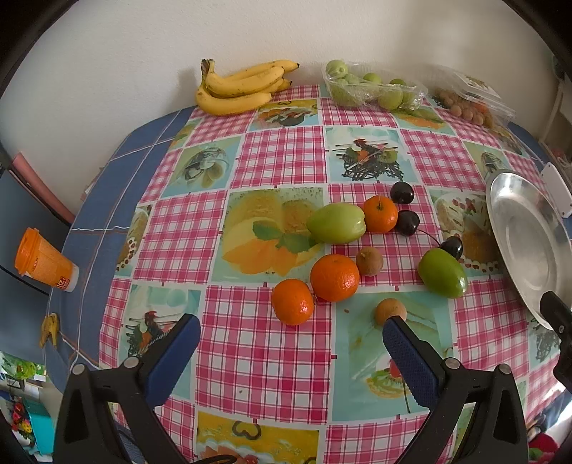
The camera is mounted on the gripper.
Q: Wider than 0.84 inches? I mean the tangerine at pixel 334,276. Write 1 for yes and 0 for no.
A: 1
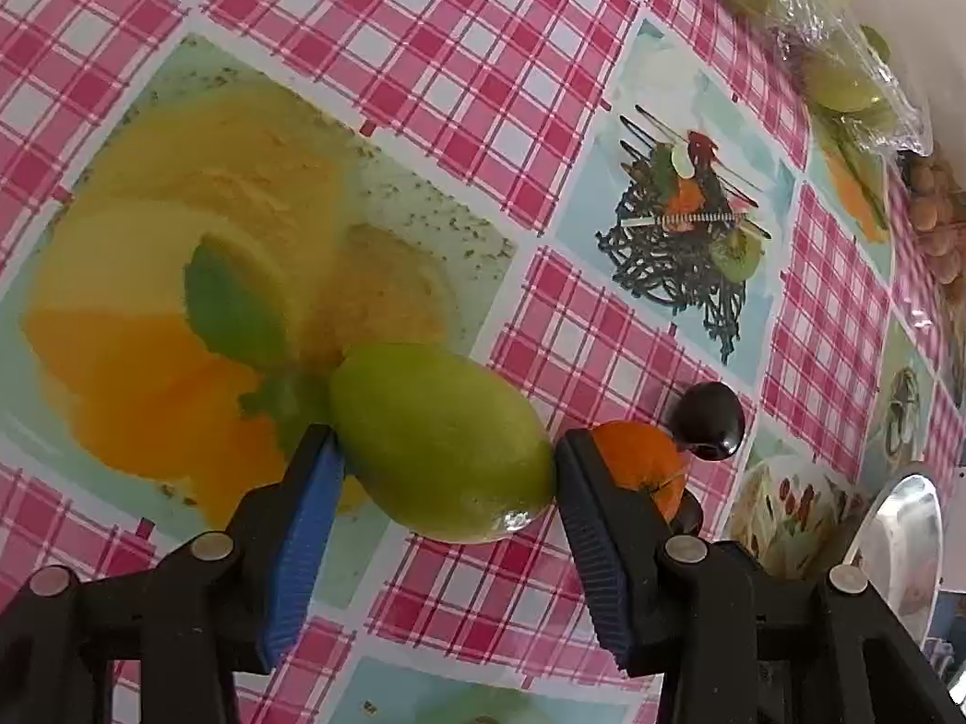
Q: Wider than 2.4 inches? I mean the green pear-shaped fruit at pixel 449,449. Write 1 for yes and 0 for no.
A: 0
